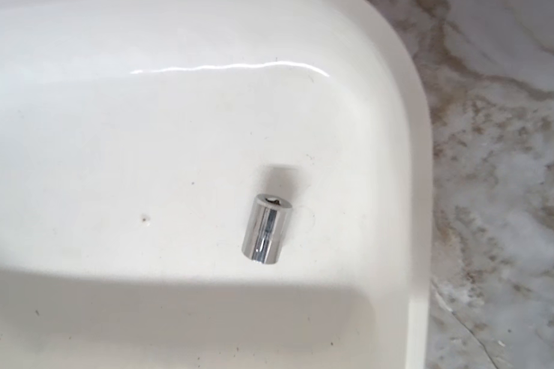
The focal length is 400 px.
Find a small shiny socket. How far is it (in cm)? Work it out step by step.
Pixel: (271, 209)
Edges: (257, 261), (275, 196)
Span in the image = sqrt((275 - 257)^2 + (261 - 196)^2) = 67 px
Actual span ≈ 3.0 cm
Depth = focal length * actual span / span in the image = 400 * 3.0 / 67 = 17.9 cm
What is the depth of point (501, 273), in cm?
17.8
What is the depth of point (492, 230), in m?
0.174
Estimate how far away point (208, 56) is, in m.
0.175
